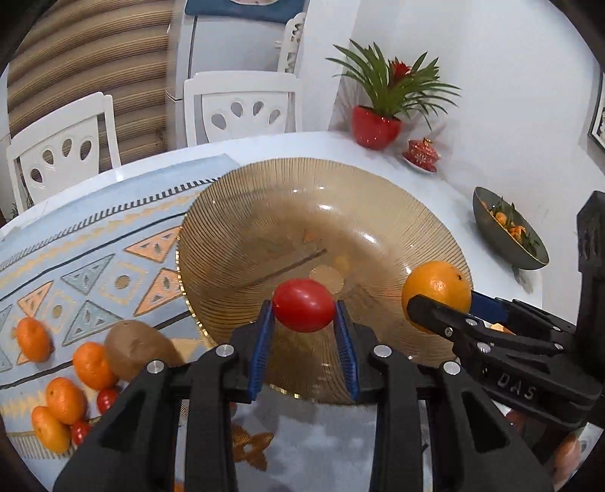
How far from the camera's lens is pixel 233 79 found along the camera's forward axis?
47.8 cm

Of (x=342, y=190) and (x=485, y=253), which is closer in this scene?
(x=342, y=190)

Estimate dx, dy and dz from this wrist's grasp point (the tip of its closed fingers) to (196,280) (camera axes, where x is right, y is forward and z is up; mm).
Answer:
(-79, 28, 12)

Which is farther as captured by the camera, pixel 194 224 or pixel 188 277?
pixel 194 224

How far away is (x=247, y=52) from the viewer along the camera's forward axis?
75.1 cm

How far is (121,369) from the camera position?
10.7 cm

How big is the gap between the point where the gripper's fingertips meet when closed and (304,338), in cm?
7.3

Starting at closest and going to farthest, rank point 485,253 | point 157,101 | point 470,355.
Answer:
point 470,355 → point 485,253 → point 157,101

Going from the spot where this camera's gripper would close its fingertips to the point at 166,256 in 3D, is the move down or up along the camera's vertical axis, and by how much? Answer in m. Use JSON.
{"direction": "up", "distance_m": 0.028}

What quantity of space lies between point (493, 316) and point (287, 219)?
240 millimetres

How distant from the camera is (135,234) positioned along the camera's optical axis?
0.747 ft

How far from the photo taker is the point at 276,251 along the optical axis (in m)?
0.257

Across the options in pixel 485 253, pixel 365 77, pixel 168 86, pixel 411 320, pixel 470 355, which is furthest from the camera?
pixel 168 86

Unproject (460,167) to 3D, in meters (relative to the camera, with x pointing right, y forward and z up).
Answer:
(0.469, 0.551, 0.245)

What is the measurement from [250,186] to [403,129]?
2.138 feet

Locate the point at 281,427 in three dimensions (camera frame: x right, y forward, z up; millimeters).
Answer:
(-16, 138, -134)

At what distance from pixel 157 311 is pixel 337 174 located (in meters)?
0.257

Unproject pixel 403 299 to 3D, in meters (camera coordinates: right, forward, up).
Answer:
(0.071, 0.154, -0.036)

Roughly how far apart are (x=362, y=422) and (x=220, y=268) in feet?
0.600

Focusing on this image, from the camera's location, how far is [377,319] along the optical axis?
21.9cm

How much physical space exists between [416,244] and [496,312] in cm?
13.8

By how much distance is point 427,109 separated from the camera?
55.5 centimetres

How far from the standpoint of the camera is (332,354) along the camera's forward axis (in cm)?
18.2

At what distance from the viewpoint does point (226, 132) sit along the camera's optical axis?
555mm

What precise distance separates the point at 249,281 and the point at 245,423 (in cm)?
13.3

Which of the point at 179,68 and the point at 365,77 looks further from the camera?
the point at 179,68

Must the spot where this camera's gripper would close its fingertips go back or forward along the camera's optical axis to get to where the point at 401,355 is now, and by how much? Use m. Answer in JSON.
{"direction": "back", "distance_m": 0.057}
